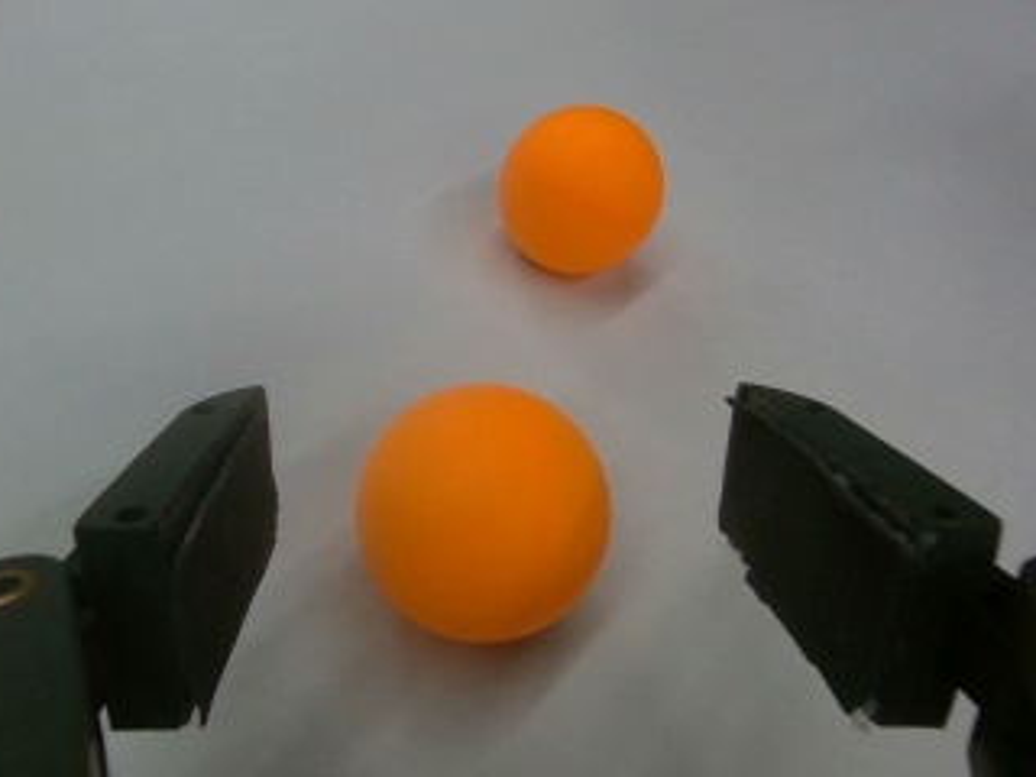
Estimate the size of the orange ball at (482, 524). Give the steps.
Real size ≈ 3.8 cm
Edge pixels: (482, 386), (482, 642)
Apparent size = 642 - 386 = 256 px
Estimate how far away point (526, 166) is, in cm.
16.3
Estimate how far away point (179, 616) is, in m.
0.07
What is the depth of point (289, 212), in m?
0.18
